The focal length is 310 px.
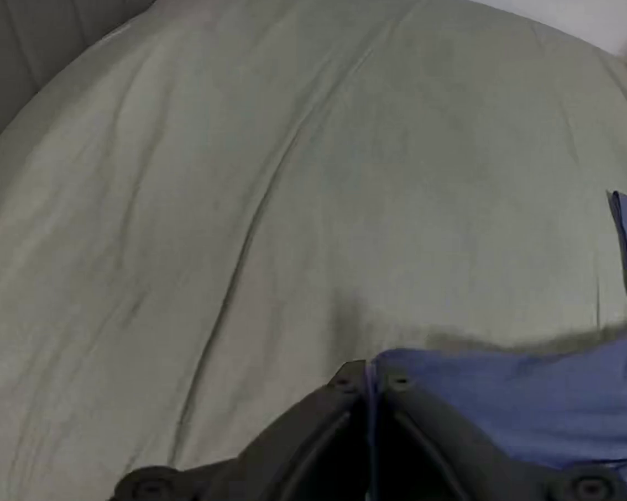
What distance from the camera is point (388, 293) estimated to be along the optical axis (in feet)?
0.613

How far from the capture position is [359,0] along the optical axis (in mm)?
482

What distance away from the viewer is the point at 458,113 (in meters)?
0.277

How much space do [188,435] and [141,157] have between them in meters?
0.231

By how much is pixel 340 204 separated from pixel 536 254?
15.2cm

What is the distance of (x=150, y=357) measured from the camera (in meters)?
0.172

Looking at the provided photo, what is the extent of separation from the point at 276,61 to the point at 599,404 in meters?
0.458

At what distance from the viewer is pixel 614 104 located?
32.6cm

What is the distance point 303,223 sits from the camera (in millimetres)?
215

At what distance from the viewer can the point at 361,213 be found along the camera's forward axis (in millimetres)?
217

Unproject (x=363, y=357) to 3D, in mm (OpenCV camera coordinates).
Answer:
(26, 60, 168)

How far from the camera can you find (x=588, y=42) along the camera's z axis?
1.683 feet

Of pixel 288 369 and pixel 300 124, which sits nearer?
pixel 288 369

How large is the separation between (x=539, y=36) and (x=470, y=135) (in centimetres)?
53.6

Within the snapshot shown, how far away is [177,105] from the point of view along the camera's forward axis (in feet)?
0.978

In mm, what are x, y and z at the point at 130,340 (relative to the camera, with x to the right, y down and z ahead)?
(-118, 57, 177)

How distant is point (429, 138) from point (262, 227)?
168 millimetres

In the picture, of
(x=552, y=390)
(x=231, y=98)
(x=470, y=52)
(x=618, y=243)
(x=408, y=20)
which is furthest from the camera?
(x=408, y=20)

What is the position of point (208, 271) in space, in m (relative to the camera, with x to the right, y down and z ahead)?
(-0.068, 0.014, 0.200)

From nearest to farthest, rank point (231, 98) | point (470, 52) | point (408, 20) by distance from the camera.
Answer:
point (231, 98) < point (470, 52) < point (408, 20)

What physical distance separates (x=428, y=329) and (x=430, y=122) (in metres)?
0.200

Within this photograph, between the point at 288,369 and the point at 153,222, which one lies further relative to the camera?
the point at 153,222
